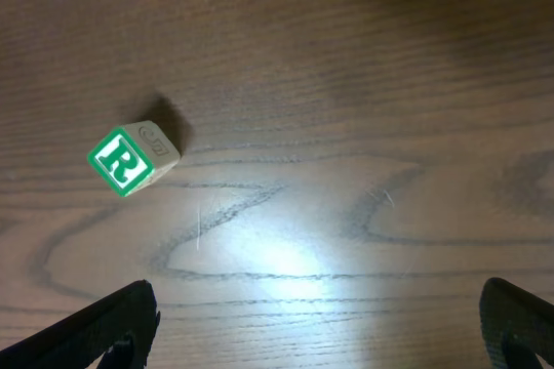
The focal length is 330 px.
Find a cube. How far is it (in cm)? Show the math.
Pixel: (134, 155)
Edge pixels: (104, 179), (162, 132)
Size in the image = sqrt((162 - 104)^2 + (179 - 132)^2) = 75 px
Actual size ≈ 4.0 cm
Distance = focal length * actual size / size in the image = 330 * 4.0 / 75 = 17.6 cm
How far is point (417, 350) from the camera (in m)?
0.226
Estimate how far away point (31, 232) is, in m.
0.232
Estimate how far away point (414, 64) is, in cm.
17.8
